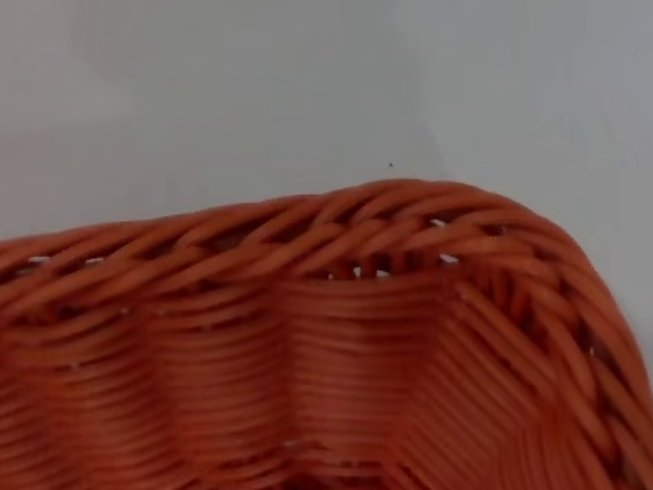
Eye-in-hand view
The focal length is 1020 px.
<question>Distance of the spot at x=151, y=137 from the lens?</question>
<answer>29.6 cm</answer>
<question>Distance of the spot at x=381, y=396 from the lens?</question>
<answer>23.4 cm</answer>
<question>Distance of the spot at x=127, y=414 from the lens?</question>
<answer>22.9 cm</answer>
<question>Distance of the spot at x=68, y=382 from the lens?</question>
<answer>21.9 cm</answer>
